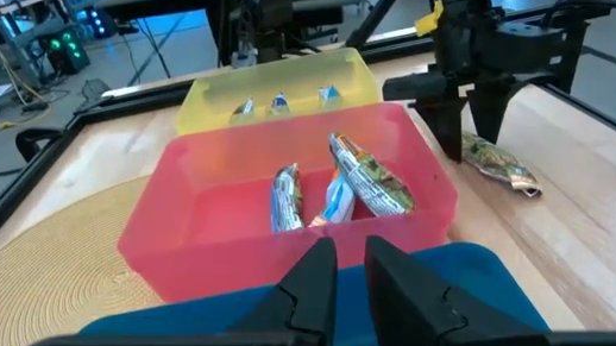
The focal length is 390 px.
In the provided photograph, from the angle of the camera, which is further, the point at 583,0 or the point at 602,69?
the point at 602,69

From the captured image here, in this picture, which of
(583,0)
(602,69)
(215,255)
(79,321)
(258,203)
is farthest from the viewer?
(602,69)

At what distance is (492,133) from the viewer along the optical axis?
1.316ft

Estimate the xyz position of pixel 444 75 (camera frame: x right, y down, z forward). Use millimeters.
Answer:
(129, -92, 364)

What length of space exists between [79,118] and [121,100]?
0.085 m

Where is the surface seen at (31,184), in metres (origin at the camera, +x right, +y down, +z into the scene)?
(-0.400, 0.017, 0.556)

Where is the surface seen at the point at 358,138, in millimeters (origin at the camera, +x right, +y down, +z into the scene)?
(57, -38, 434)

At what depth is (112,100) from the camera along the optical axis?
0.778 m

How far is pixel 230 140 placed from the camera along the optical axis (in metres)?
0.430

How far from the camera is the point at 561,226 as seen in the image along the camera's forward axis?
0.319 m

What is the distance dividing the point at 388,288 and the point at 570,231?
0.306 m

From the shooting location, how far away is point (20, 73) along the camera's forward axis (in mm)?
4238

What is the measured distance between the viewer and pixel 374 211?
0.347 meters

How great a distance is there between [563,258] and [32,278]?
48.5 centimetres

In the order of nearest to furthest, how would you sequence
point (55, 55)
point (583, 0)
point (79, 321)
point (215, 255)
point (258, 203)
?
point (215, 255)
point (79, 321)
point (258, 203)
point (583, 0)
point (55, 55)

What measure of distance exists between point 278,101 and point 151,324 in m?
0.408

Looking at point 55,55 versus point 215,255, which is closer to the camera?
point 215,255

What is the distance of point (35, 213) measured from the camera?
19.45 inches

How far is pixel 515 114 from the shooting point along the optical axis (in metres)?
0.481

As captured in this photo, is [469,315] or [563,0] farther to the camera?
[563,0]

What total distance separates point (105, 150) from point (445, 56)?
525 millimetres

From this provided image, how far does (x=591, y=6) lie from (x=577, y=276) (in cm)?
65.6

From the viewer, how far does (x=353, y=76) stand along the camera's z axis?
2.001 ft
